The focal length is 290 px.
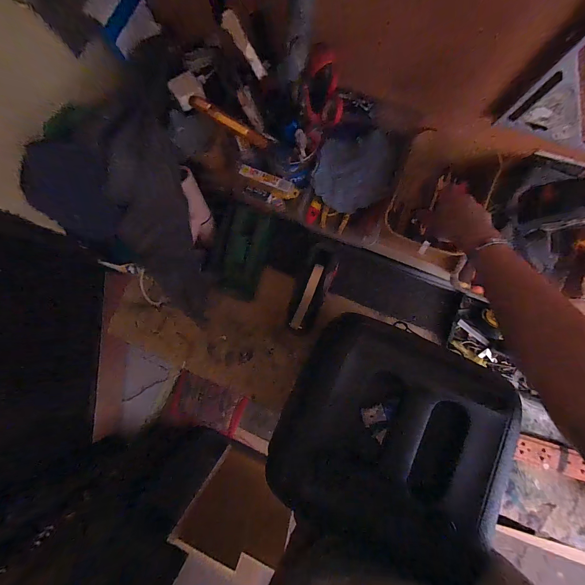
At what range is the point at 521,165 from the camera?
478mm

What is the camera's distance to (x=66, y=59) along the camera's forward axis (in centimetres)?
45.0

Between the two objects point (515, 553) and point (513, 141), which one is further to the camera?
point (515, 553)

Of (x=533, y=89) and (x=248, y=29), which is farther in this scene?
(x=248, y=29)

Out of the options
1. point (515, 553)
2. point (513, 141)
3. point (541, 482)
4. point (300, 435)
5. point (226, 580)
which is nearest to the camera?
point (300, 435)

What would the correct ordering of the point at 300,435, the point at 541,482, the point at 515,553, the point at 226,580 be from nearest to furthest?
the point at 300,435 → the point at 541,482 → the point at 226,580 → the point at 515,553

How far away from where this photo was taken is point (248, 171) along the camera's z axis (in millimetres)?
528

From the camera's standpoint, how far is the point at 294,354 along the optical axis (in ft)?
2.240

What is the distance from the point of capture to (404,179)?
54.0cm

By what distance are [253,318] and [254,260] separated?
14.7cm

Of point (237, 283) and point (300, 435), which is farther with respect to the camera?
point (237, 283)

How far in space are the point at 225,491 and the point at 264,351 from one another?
2.057 feet

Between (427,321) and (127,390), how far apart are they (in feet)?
4.043

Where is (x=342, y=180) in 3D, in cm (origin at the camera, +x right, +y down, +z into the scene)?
(9.1, -20.4, 52.7)

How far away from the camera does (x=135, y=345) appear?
1.276m

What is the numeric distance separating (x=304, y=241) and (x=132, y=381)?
1.093 meters

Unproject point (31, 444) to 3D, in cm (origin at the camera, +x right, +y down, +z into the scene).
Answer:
(-65.1, 37.9, 72.4)

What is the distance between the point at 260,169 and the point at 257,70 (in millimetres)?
193

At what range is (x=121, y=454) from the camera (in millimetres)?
1203

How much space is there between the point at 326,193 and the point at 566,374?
0.412 m

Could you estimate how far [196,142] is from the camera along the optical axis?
1.688 feet

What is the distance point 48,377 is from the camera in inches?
27.56

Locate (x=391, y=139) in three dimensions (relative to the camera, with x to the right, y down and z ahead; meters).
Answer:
(0.174, -0.267, 0.508)
